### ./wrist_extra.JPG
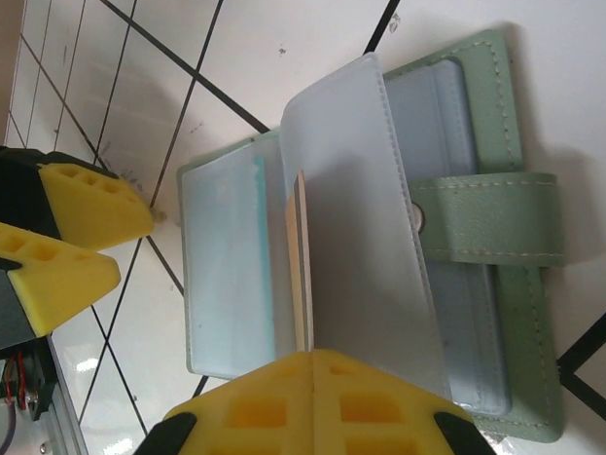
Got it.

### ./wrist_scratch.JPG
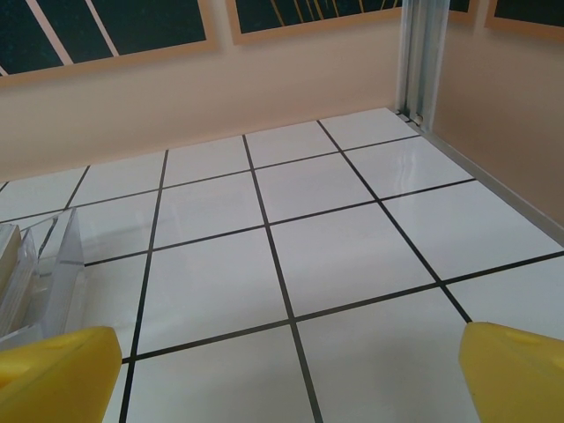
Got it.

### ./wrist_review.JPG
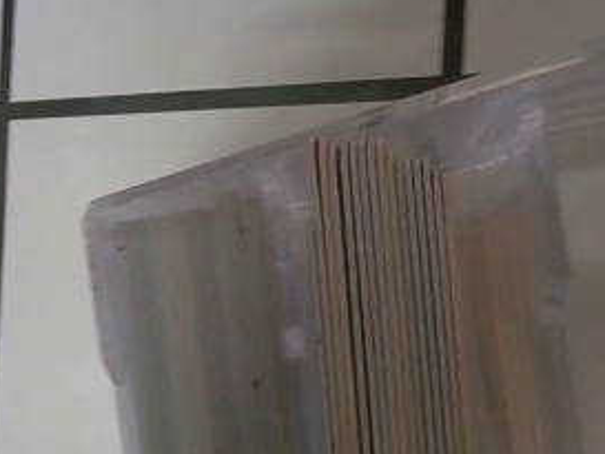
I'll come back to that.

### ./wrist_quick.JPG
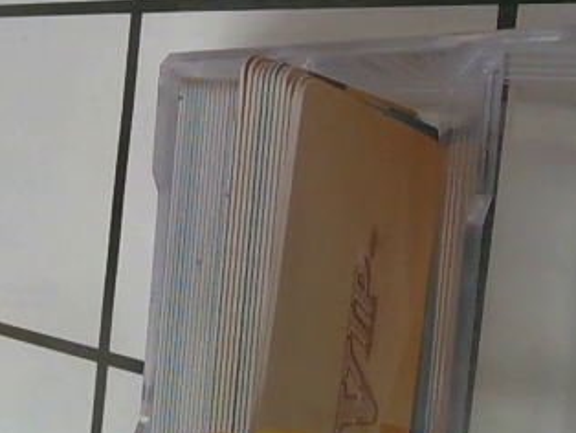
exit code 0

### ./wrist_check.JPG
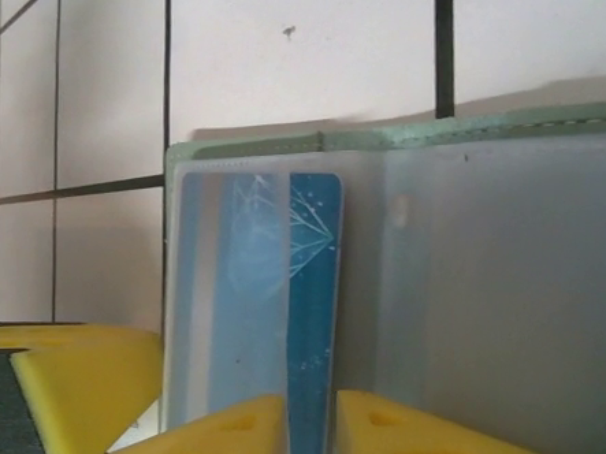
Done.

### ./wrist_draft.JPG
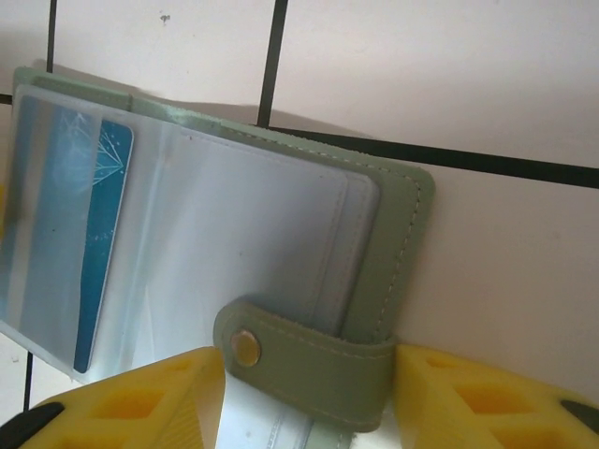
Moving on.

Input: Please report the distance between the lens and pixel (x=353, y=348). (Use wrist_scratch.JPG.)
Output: 200 millimetres
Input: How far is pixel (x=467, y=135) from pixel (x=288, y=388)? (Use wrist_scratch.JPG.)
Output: 373 millimetres
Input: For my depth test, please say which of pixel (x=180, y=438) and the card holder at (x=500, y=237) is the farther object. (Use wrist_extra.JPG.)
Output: the card holder at (x=500, y=237)
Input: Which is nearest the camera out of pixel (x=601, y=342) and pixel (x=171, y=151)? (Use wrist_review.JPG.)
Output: pixel (x=601, y=342)
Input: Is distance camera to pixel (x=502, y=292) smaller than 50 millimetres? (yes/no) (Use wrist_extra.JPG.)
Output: no
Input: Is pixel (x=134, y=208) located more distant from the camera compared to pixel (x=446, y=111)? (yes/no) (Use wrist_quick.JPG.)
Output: yes
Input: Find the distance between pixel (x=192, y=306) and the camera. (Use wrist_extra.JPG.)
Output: 183 millimetres
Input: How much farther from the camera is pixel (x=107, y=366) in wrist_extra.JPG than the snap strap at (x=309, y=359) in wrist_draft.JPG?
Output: 192 millimetres
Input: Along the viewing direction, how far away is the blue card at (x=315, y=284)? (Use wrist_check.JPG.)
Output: 105 millimetres
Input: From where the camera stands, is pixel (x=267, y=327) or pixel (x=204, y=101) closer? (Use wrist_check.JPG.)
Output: pixel (x=267, y=327)
